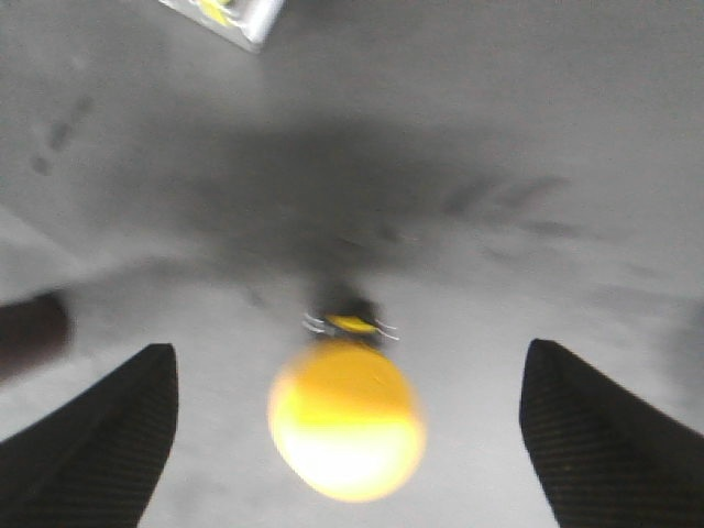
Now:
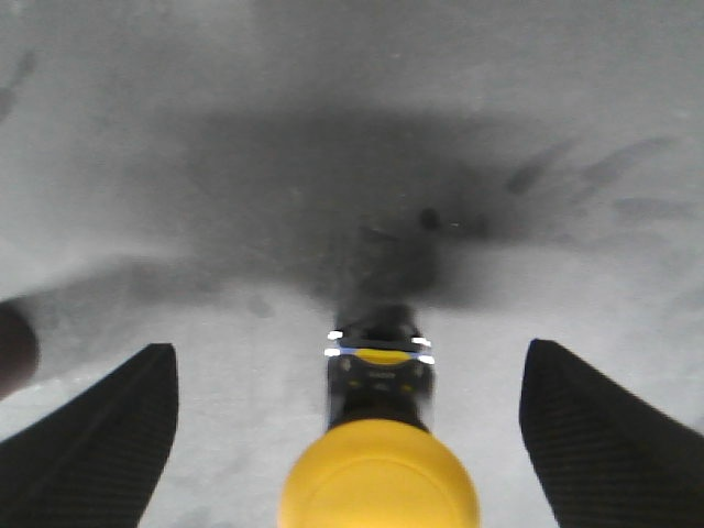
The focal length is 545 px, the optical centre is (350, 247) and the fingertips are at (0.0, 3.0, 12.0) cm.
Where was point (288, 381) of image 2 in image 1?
[277, 361]
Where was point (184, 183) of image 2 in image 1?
[201, 196]
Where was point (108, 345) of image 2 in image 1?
[132, 331]
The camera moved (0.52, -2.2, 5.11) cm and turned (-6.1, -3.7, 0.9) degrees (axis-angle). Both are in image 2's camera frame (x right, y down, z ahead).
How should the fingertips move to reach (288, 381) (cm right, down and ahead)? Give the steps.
In image 1: (277, 361)
Lens distortion: small
Without the rotation = (277, 361) rotated by (6.1, 3.7, -0.9) degrees = (315, 302)
Disparity in y = 302 - 381 = -79 px
Pixels from centre = 302 - 247 = 55 px
Depth = (focal length * move down - pixels from centre * move ahead) / disparity = (545 * (-2.2) - 55 * 5.11) / (-79) = (-1199 - 281.05) / (-79) = -1480.05 / (-79) = 18.7 cm
Right of the camera = (x - centre x) * depth / focal length = (288 - 350) * 18.7 / 545 = -2.1 cm
Down from the camera = (y - centre y) * depth / focal length = (381 - 247) * 18.7 / 545 = 4.6 cm
From the fingertips = (right, down, depth) - fingertips = (-2.1, 4.6, 18.7) - (0.0, 3.0, 12.0) = (-2.1, 1.6, 6.7) cm
Is that point where the fingertips would close? no
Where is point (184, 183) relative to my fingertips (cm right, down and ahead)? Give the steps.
In image 1: (201, 196)
Lens distortion: small
Without the rotation = (201, 196) rotated by (6.1, 3.7, -0.9) degrees = (235, 140)
Disparity in x = 235 - 184 = 51 px
Pixels from centre = 235 - 350 = -115 px
Depth = (focal length * move right - pixels from centre * move ahead) / disparity = (545 * 0.52 - (-115) * 5.11) / 51 = (283.4 - (-587.65)) / 51 = 871.05 / 51 = 17.1 cm
Right of the camera = (x - centre x) * depth / focal length = (184 - 350) * 17.1 / 545 = -5.2 cm
Down from the camera = (y - centre y) * depth / focal length = (183 - 247) * 17.1 / 545 = -2.0 cm
From the fingertips = (right, down, depth) - fingertips = (-5.2, -2.0, 17.1) - (0.0, 3.0, 12.0) = (-5.2, -5.0, 5.1) cm
Is that point where the fingertips would close? no
